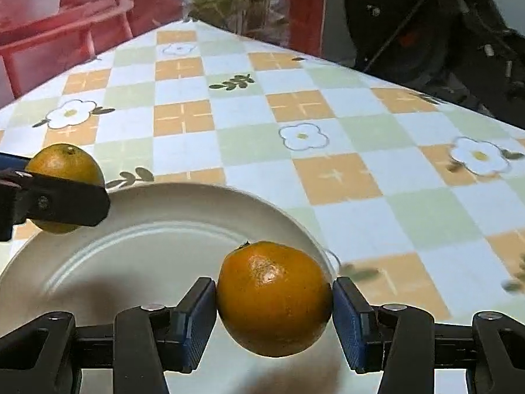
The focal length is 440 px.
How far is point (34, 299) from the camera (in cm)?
22.9
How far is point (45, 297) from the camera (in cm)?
23.3
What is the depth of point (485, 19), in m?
0.766
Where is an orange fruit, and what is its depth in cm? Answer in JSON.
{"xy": [272, 290], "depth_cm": 13.1}
